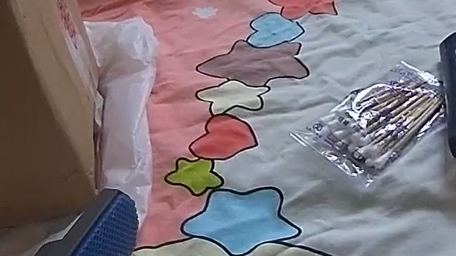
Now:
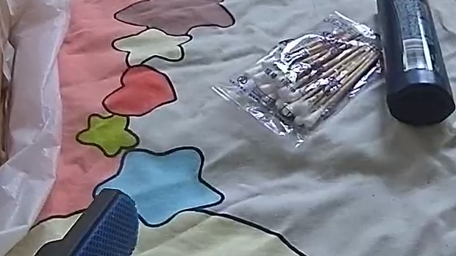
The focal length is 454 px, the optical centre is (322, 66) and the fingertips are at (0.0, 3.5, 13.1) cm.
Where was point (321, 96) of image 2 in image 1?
[389, 140]
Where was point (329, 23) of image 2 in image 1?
[396, 72]
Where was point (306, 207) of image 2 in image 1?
[375, 239]
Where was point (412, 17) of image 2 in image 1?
out of view
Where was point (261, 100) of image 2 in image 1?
[335, 145]
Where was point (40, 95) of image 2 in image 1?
[132, 140]
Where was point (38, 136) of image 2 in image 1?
[131, 176]
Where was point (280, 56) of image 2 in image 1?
[352, 105]
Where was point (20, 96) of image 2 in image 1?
[112, 140]
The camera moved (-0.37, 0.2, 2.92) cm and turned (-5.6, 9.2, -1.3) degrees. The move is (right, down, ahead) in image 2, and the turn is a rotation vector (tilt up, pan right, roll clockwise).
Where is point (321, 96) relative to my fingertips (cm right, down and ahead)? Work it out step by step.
Match in image 1: (389, 140)
Lens distortion: small
Corrected for the turn = (389, 140) rotated by (5.6, -9.2, 1.3) degrees = (314, 95)
Parallax in x = 314 - 321 = -7 px, too small to triangulate
Depth by eye ≈ 27.6 cm
Right of the camera = (x - centre x) * depth / focal length = (321 - 322) * 27.6 / 454 = -0.1 cm
Down from the camera = (y - centre y) * depth / focal length = (96 - 66) * 27.6 / 454 = 1.8 cm
From the fingertips = (right, down, depth) - fingertips = (-0.1, 1.8, 27.6) - (0.0, 3.5, 13.1) = (-0.1, -1.7, 14.5) cm
If I closed now, would that point be between the fingertips? no
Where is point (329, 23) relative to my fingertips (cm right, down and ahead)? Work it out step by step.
Match in image 1: (396, 72)
Lens distortion: small
Corrected for the turn = (396, 72) rotated by (5.6, -9.2, 1.3) degrees = (323, 28)
Parallax in x = 323 - 329 = -6 px, too small to triangulate
Depth by eye ≈ 33.4 cm
Right of the camera = (x - centre x) * depth / focal length = (329 - 322) * 33.4 / 454 = 0.5 cm
Down from the camera = (y - centre y) * depth / focal length = (23 - 66) * 33.4 / 454 = -3.2 cm
From the fingertips = (right, down, depth) - fingertips = (0.5, -3.2, 33.4) - (0.0, 3.5, 13.1) = (0.5, -6.7, 20.3) cm
If I closed now, would that point be between the fingertips? no
